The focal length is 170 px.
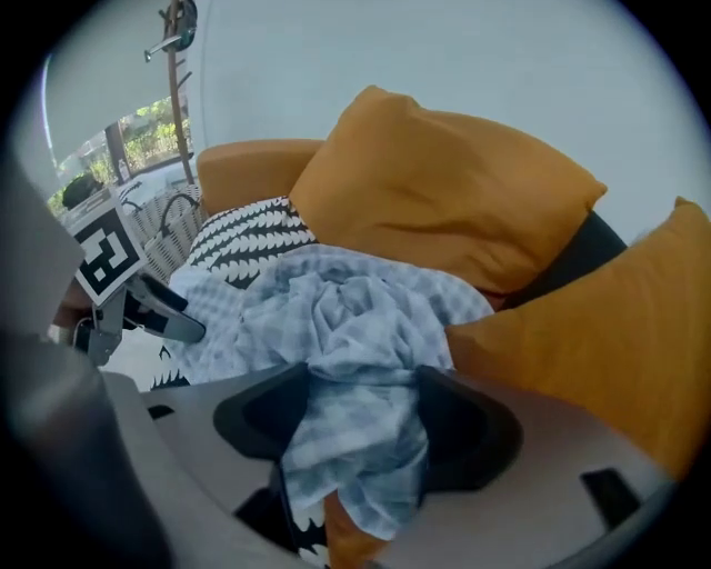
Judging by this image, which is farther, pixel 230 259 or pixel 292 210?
pixel 292 210

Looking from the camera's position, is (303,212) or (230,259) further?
(303,212)

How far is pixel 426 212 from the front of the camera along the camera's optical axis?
18.5 cm

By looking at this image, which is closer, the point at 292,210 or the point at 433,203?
the point at 433,203

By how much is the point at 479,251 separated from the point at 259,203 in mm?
482

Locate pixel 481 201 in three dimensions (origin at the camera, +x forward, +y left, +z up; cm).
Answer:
(14.7, -13.2, 9.0)

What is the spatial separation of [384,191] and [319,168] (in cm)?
17.3

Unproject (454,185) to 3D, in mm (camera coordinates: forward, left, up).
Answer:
(160, -109, 113)

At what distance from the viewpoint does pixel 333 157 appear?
10.55 inches

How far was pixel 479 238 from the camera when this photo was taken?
0.161 metres

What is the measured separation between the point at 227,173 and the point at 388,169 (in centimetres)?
39.9

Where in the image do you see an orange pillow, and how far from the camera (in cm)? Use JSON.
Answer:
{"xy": [444, 190], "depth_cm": 16.8}

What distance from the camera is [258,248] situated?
28.3cm

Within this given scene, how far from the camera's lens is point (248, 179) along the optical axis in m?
0.341

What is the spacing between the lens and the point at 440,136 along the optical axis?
0.510ft

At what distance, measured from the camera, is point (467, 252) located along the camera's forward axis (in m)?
0.170

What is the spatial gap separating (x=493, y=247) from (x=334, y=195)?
24.3 cm

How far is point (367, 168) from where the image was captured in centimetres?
23.0
